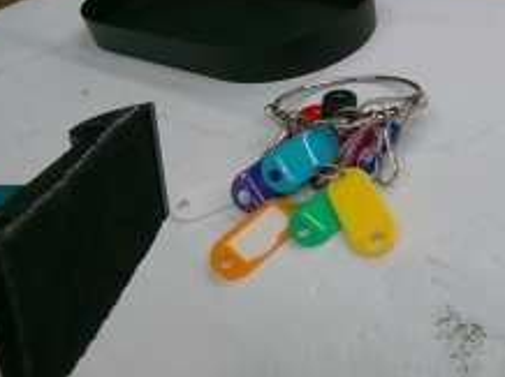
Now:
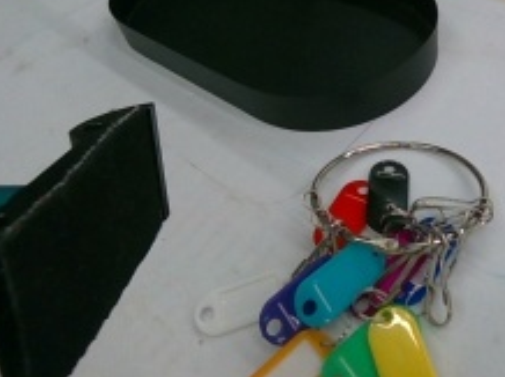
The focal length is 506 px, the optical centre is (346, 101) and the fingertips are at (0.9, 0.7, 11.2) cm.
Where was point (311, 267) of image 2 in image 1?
[274, 146]
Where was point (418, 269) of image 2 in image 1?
[367, 145]
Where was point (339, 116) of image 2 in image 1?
[293, 67]
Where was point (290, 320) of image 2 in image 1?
[258, 191]
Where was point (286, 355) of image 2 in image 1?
[256, 217]
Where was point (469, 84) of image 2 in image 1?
[404, 37]
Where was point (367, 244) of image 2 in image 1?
[322, 124]
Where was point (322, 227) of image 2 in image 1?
[282, 127]
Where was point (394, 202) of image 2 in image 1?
[345, 106]
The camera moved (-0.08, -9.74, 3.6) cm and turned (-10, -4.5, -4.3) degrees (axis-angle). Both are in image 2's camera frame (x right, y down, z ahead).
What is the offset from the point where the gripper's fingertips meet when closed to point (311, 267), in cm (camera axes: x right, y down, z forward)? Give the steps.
In image 1: (274, 146)
Lens distortion: small
Corrected for the turn = (274, 146) rotated by (10, 4.5, 4.3) degrees = (314, 53)
Parallax in y = 53 - 267 = -214 px
Pixels from centre = 53 - 101 = -48 px
Depth = (focal length * move down - pixels from centre * move ahead) / parallax = (506 * (-9.74) - (-48) * 3.6) / (-214) = (-4928.44 - (-172.8)) / (-214) = -4755.64 / (-214) = 22.2 cm
Right of the camera = (x - centre x) * depth / focal length = (311 - 346) * 22.2 / 506 = -1.5 cm
Down from the camera = (y - centre y) * depth / focal length = (267 - 101) * 22.2 / 506 = 7.3 cm
From the fingertips = (right, down, depth) - fingertips = (-1.5, 7.3, 22.2) - (0.9, 0.7, 11.2) = (-2.4, 6.6, 11.0) cm
Would closing now pinch that exact spot? no
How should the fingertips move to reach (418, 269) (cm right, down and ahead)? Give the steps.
In image 1: (367, 145)
Lens distortion: small
Corrected for the turn = (367, 145) rotated by (10, 4.5, 4.3) degrees = (407, 59)
Parallax in y = 59 - 269 = -210 px
Pixels from centre = 59 - 101 = -42 px
Depth = (focal length * move down - pixels from centre * move ahead) / parallax = (506 * (-9.74) - (-42) * 3.6) / (-210) = (-4928.44 - (-151.2)) / (-210) = -4777.24 / (-210) = 22.7 cm
Right of the camera = (x - centre x) * depth / focal length = (418 - 346) * 22.7 / 506 = 3.2 cm
Down from the camera = (y - centre y) * depth / focal length = (269 - 101) * 22.7 / 506 = 7.5 cm
From the fingertips = (right, down, depth) - fingertips = (3.2, 7.5, 22.7) - (0.9, 0.7, 11.2) = (2.3, 6.8, 11.5) cm
Would closing now pinch that exact spot? no
